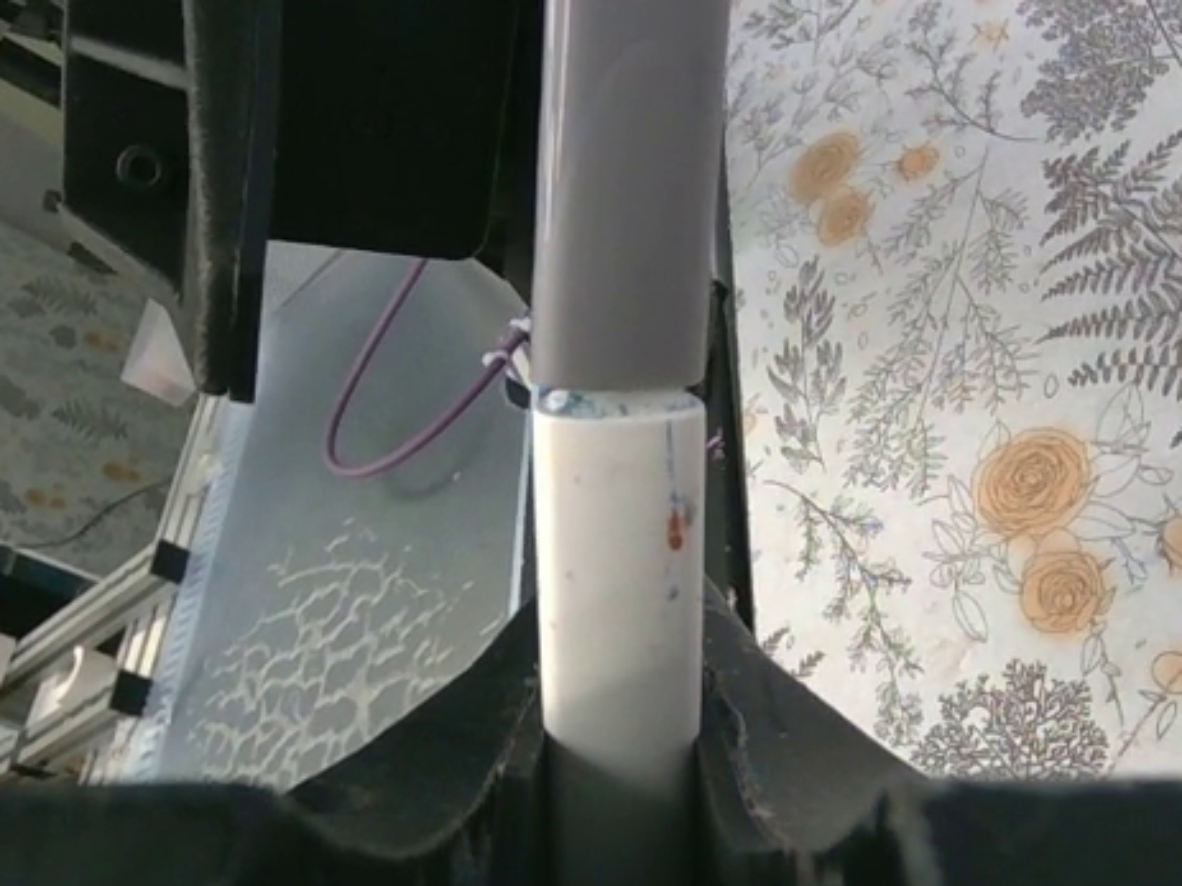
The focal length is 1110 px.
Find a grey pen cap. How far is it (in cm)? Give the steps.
Location: (634, 75)
Endpoints: (539, 155), (720, 162)
Span in pixels = √((720 - 539)² + (162 - 155)²) = 181 px
Real span ≈ 1.2 cm
Distance = focal length × real span / span in pixels = 1110 × 1.2 / 181 = 7.4 cm
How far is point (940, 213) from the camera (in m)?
0.449
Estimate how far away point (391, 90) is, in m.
0.165
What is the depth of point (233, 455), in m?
0.867
